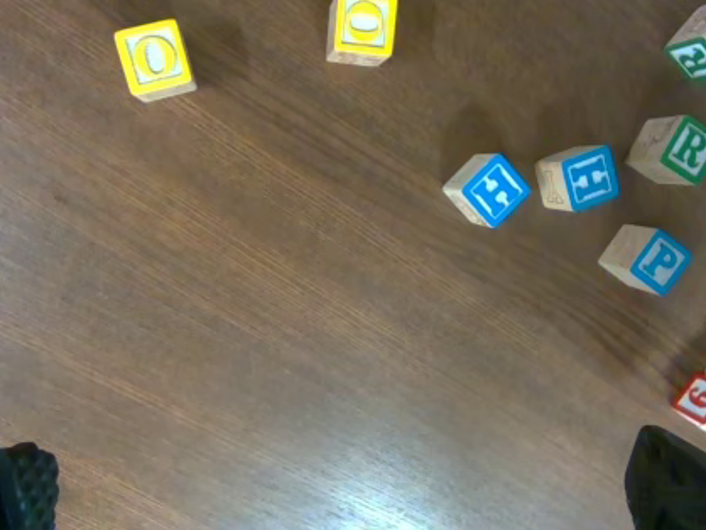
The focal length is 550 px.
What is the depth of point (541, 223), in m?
0.339
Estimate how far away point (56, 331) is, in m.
0.312
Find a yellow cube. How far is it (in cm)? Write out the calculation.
Pixel: (152, 56)
Edge pixels: (124, 69), (185, 52)
Span in the image = sqrt((185 - 124)^2 + (69 - 52)^2) = 63 px
True span ≈ 3.0 cm
Depth = focal length * true span / span in the image = 550 * 3.0 / 63 = 26.2 cm
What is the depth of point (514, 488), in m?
0.373
